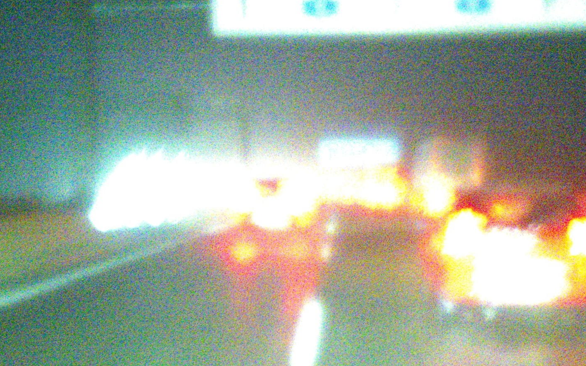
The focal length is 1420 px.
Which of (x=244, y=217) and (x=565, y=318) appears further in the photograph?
(x=244, y=217)

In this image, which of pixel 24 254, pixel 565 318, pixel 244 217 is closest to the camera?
pixel 565 318

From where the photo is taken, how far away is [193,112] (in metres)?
36.7

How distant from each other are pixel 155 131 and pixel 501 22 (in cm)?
929

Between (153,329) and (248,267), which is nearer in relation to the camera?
(153,329)

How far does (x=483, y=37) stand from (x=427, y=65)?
161 centimetres

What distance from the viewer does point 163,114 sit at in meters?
36.7

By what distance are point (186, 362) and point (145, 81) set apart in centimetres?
2508

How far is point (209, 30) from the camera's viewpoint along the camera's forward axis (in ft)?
120

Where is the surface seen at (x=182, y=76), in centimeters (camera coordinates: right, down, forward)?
(-283, -270, 3660)

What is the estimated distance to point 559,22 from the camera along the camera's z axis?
36218 mm

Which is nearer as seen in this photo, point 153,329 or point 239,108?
point 153,329

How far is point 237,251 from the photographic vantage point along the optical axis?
120ft

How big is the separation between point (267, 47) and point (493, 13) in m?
5.82

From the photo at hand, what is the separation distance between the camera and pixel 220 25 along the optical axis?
120 ft

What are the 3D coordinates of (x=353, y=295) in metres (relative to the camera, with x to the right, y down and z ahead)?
(1.55, 2.89, 36.59)

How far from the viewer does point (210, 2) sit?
36.5 meters

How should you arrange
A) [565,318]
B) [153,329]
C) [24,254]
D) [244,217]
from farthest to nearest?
[244,217] > [24,254] > [153,329] > [565,318]

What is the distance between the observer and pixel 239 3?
3655 cm

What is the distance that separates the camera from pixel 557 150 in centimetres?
3643

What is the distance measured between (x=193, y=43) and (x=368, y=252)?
22.9 ft

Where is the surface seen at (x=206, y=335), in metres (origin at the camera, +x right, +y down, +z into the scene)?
(-0.85, 1.48, 13.89)

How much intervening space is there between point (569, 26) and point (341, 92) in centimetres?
605
